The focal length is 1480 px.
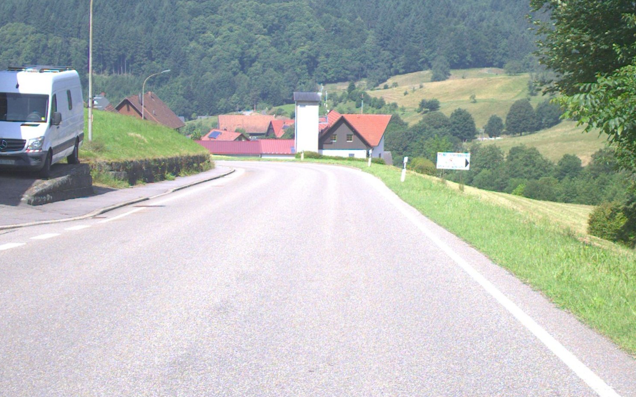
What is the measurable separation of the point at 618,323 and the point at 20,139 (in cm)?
2604

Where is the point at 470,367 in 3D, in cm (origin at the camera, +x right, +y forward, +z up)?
(105, 1019, -116)

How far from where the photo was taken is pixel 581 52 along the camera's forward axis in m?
24.9

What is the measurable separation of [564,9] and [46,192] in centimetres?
1311

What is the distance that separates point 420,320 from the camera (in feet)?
41.5

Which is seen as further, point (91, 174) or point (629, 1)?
point (91, 174)

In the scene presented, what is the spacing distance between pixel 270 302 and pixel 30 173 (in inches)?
947

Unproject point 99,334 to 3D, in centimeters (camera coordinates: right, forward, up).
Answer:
(-170, 1156, -105)

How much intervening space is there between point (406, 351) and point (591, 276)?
513 cm

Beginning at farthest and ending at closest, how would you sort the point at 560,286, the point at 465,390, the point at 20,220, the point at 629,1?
the point at 20,220 > the point at 629,1 > the point at 560,286 > the point at 465,390

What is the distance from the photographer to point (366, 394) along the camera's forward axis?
29.3 feet

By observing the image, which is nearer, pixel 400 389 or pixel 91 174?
pixel 400 389

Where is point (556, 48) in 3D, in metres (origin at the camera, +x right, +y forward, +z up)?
(4.33, 26.67, 2.70)

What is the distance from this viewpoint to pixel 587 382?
959cm

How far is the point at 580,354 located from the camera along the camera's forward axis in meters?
10.8

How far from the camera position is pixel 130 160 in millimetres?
47731

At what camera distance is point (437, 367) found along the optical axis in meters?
10.1

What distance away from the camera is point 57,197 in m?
34.3

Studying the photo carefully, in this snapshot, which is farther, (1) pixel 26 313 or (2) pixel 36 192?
(2) pixel 36 192

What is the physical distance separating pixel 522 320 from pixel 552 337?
1.03 metres

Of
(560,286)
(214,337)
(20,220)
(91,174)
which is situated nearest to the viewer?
(214,337)

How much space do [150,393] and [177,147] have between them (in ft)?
172

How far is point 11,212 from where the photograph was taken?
96.0ft
